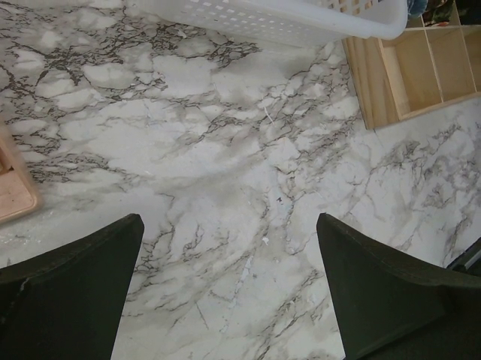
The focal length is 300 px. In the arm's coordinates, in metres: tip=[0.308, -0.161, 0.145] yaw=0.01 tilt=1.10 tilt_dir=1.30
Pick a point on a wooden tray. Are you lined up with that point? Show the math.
Wooden tray: pixel (20, 199)
Spot straight below the gripper: (164, 224)
Error right in the image ≈ -0.106 m
Error up in the image ≈ 0.017 m
Image right, in the arm's axes = (cos(yaw), sin(yaw)) = (cos(0.01), sin(0.01)) = (1.000, 0.010)
Image up, in the arm's axes = (-sin(yaw), cos(yaw)) = (-0.010, 1.000)
Move = error right × image right + error up × image up = -0.106 × (1.000, 0.010) + 0.017 × (-0.010, 1.000) = (-0.106, 0.016) m
Goal = tip + move = (0.308, -0.161) + (-0.106, 0.016) = (0.202, -0.145) m
Distance to move = √((-0.106)² + 0.016²) = 0.107 m
Lined up (within 0.02 m)? 0.107 ≥ 0.02, so no
